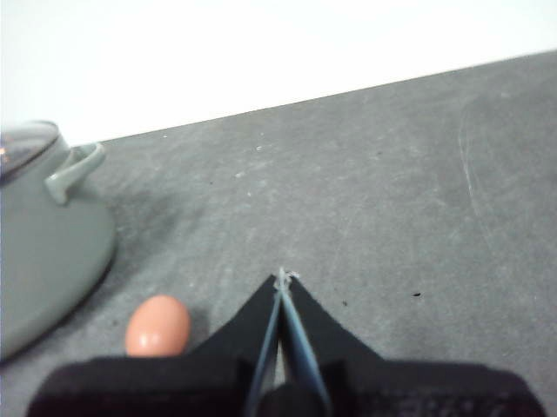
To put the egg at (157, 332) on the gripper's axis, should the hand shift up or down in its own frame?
Down.
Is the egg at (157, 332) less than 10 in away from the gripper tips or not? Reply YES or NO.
YES.
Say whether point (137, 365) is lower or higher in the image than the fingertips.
Lower.
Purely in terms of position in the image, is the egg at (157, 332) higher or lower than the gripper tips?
Lower.
